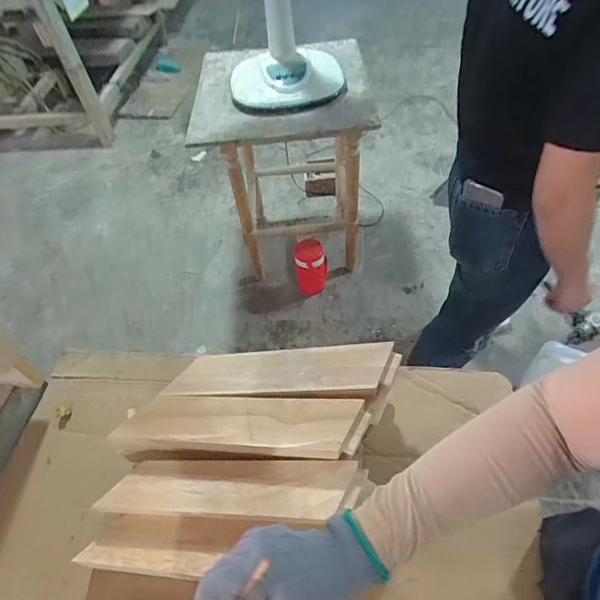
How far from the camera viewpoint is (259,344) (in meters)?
1.605

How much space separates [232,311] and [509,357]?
3.352 ft

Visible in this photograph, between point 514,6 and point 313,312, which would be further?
point 313,312

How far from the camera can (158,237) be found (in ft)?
6.810

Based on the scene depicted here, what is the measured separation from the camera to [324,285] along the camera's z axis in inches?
64.68

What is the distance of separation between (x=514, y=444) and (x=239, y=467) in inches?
12.21

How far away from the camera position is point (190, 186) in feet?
8.222

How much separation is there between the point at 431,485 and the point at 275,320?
1345 millimetres

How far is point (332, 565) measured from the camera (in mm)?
299

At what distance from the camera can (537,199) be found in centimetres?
61.5

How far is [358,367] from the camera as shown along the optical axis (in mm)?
542

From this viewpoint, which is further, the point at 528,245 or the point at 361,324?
the point at 361,324

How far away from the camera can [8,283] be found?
2.081 meters

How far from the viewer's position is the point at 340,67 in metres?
1.571

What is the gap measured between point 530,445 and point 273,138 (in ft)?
3.513

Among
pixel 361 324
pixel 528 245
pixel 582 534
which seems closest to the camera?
pixel 582 534

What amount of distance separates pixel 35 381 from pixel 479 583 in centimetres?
64.5

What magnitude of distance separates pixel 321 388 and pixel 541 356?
0.937m

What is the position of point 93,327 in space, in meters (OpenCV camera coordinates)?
(-0.859, 0.115, 1.784)

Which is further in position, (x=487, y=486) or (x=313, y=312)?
(x=313, y=312)

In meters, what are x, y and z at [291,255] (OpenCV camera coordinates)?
(-0.033, -0.179, 1.708)

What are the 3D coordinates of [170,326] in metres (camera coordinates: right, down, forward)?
(-0.528, 0.110, 1.746)

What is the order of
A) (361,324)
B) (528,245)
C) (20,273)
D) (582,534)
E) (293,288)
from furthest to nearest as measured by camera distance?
(20,273) > (293,288) > (361,324) > (528,245) > (582,534)
